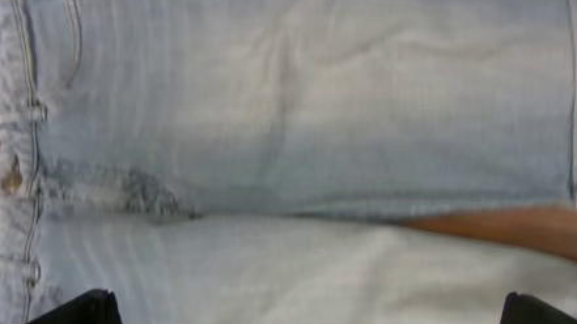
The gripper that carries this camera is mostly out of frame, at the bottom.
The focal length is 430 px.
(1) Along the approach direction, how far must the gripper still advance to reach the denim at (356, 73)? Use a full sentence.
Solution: For the fingertips to be even with the denim at (356, 73), the arm must advance 26.2 centimeters.
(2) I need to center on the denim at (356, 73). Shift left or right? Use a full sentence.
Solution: In the photo, the denim at (356, 73) is found to the right of the gripper.
